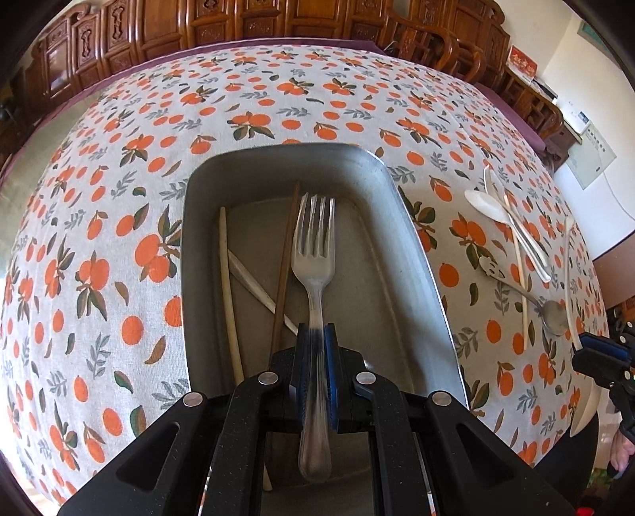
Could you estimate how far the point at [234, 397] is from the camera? The distance between the lens and the point at [234, 397] is 6.8 cm.
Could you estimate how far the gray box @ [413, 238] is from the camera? The distance between the lens and the gray box @ [413, 238] is 12.5 cm.
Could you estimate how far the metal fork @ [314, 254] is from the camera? The distance between the lens and the metal fork @ [314, 254] is 15.2 cm.
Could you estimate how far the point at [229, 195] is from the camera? The distance between the lens and the point at [229, 195] is 15.9 cm.
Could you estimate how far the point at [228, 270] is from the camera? The distance between the lens and the point at [228, 270] is 15.5 cm.
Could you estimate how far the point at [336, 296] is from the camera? The distance between the lens and the point at [336, 296] is 16.1 cm.
